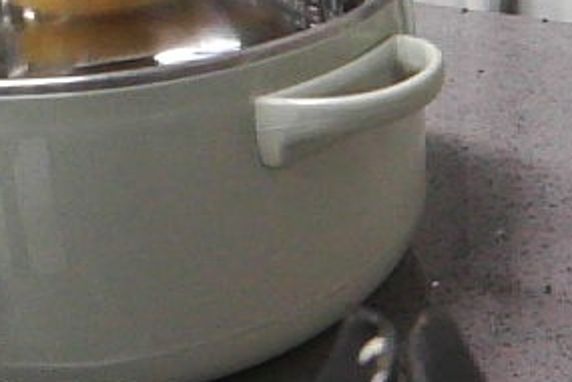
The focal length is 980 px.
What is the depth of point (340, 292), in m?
0.362
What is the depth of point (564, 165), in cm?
52.1
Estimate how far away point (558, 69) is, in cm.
64.2
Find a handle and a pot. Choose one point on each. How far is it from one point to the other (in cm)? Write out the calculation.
Handle: at (316, 109), depth ≈ 31.1 cm
Pot: at (101, 149), depth ≈ 30.4 cm
Gap across the image ≈ 6.7 cm
Depth gap = 31.1 - 30.4 = 0.7 cm
Total distance = sqrt(gap across the image^2 + depth gap^2) = sqrt(6.7^2 + 0.7^2) = 6.7 cm
